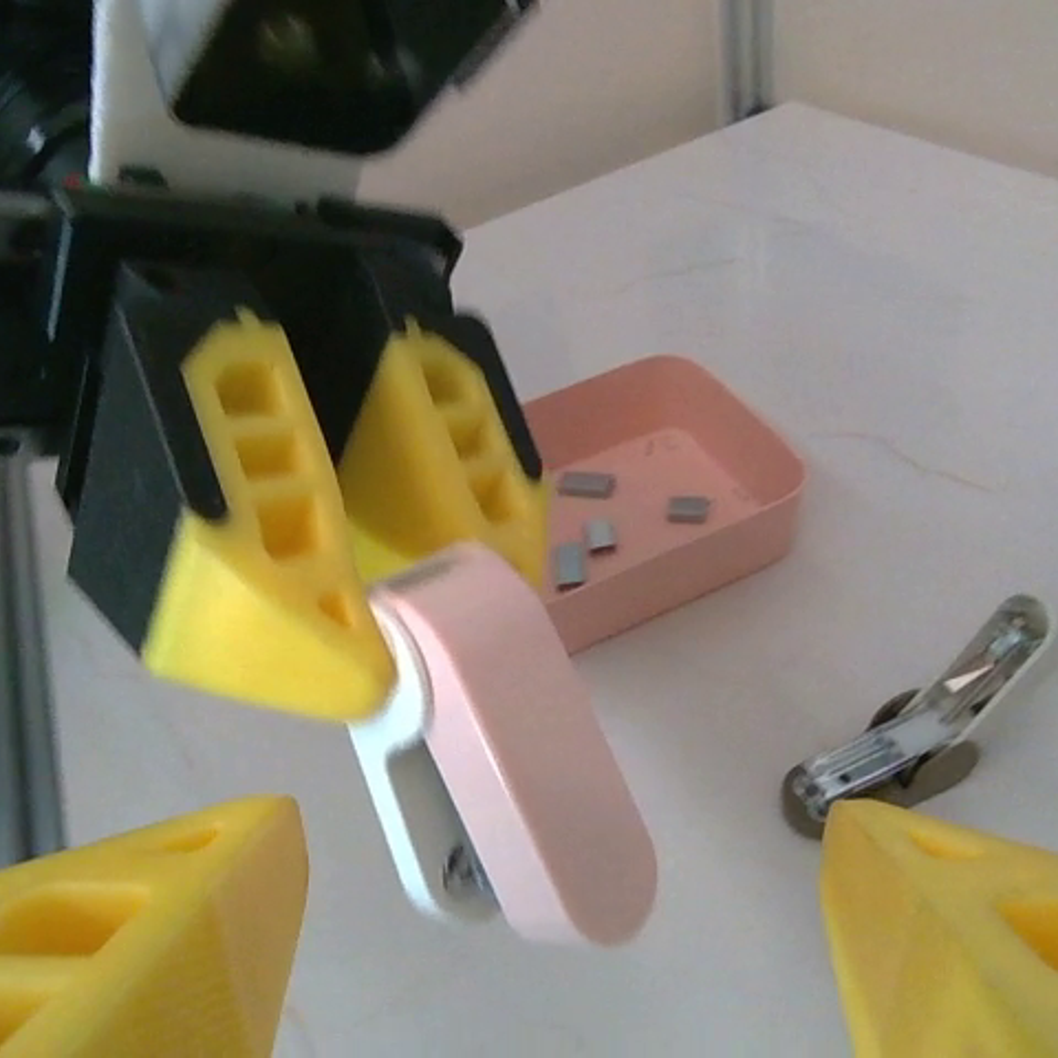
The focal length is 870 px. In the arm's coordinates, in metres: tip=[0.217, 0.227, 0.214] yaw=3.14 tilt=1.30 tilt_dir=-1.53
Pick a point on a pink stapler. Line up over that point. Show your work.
Pink stapler: pixel (508, 814)
Spot straight below the gripper: below the image
Error right in the image: about -0.013 m
Error up in the image: about 0.018 m
Image right, in the arm's axes = (cos(yaw), sin(yaw)) = (cos(3.14), sin(3.14)) = (-1.000, 0.002)
Image up, in the arm's axes = (-sin(yaw), cos(yaw)) = (-0.002, -1.000)
Move = error right * image right + error up * image up = -0.013 * (-1.000, 0.002) + 0.018 * (-0.002, -1.000) = (0.013, -0.018) m
Target = tip + move = (0.217, 0.227) + (0.013, -0.018) = (0.230, 0.209) m
Distance to move = sqrt(0.013^2 + (-0.018)^2) = 0.022 m
Lined up to begin with (within 0.02 m)? 0.022 >= 0.02, so no
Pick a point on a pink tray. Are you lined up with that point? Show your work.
Pink tray: pixel (655, 424)
Spot straight below the gripper: below the image
Error right in the image: about 0.019 m
Error up in the image: about 0.337 m
Image right, in the arm's axes = (cos(yaw), sin(yaw)) = (cos(3.14), sin(3.14)) = (-1.000, 0.002)
Image up, in the arm's axes = (-sin(yaw), cos(yaw)) = (-0.002, -1.000)
Move = error right * image right + error up * image up = 0.019 * (-1.000, 0.002) + 0.337 * (-0.002, -1.000) = (-0.020, -0.337) m
Target = tip + move = (0.217, 0.227) + (-0.020, -0.337) = (0.197, -0.110) m
Distance to move = sqrt((-0.020)^2 + (-0.337)^2) = 0.338 m
Lined up (within 0.02 m)? 0.338 >= 0.02, so no
